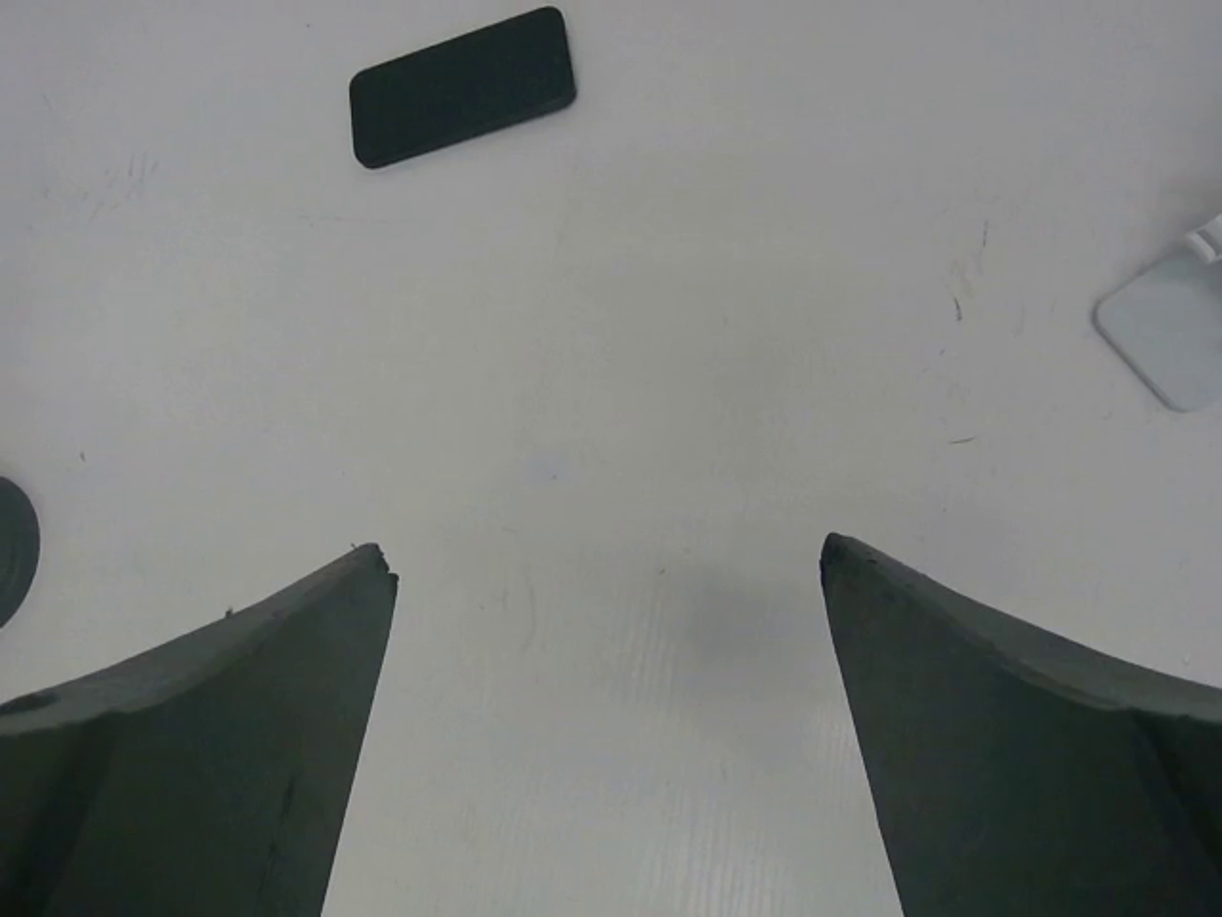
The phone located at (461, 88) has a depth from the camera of 46 centimeters.
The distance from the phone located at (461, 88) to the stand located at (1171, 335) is 41 centimeters.
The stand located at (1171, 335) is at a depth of 35 centimeters.
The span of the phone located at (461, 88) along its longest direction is 15 centimeters.
